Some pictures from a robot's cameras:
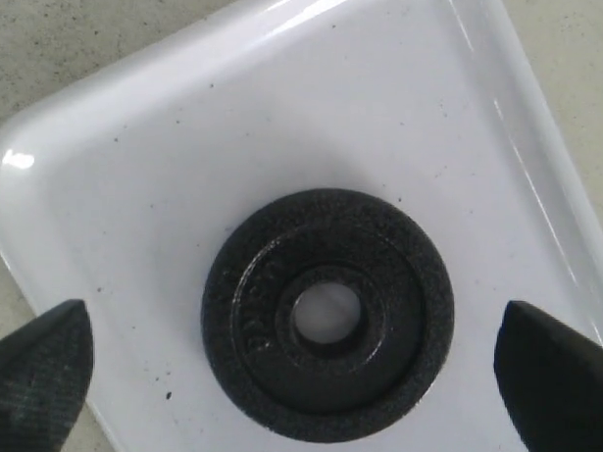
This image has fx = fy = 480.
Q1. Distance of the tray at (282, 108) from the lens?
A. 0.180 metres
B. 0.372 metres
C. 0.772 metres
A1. A

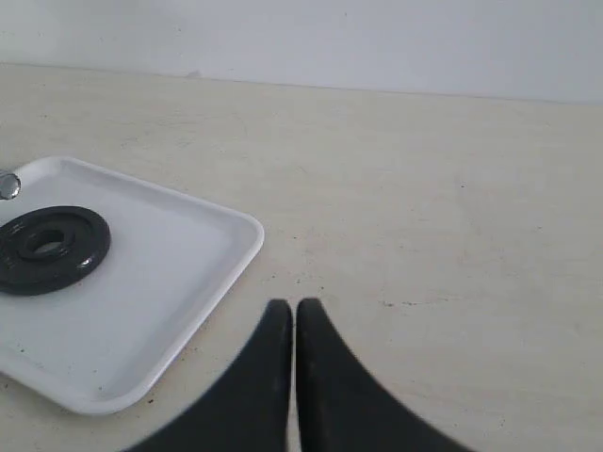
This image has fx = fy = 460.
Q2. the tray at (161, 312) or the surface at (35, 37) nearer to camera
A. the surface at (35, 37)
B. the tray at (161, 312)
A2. B

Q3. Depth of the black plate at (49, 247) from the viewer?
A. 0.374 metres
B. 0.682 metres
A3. A

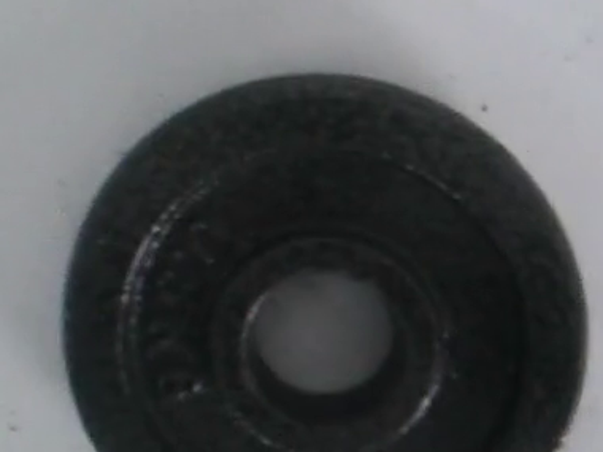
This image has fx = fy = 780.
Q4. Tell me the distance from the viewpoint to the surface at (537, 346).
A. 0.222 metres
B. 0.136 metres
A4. B

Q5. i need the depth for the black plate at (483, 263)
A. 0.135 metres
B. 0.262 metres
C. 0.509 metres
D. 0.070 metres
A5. A

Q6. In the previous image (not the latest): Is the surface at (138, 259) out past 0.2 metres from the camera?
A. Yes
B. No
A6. A

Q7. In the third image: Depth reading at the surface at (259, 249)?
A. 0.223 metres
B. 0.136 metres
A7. B

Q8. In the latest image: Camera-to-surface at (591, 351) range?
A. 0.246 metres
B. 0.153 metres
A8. B

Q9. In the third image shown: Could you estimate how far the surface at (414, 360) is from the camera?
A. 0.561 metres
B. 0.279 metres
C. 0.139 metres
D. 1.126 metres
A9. C

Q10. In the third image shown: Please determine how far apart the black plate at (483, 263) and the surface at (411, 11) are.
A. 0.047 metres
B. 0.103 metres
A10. A

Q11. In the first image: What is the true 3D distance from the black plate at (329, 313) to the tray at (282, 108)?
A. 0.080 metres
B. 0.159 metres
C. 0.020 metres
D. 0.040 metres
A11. A

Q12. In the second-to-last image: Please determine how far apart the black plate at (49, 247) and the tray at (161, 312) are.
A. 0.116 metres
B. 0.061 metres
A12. A

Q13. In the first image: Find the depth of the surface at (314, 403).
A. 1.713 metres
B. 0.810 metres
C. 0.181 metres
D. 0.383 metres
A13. C

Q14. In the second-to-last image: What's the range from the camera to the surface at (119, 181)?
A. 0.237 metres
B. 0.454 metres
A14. B

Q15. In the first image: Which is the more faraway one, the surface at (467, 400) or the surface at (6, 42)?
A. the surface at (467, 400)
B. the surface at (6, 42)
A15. A

